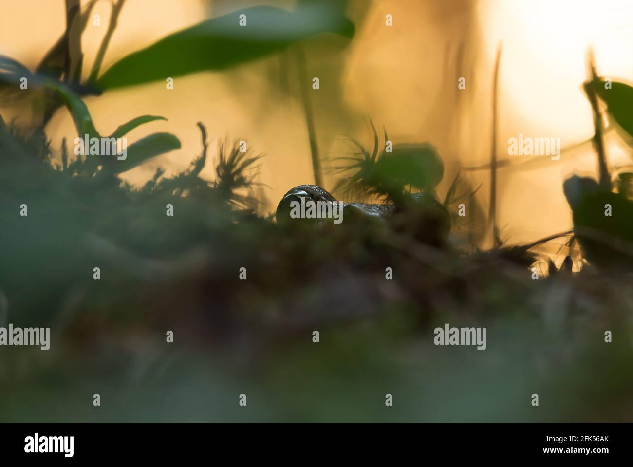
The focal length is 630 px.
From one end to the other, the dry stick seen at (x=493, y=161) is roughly 52 millimeters.
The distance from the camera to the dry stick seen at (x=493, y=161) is 164 millimeters.
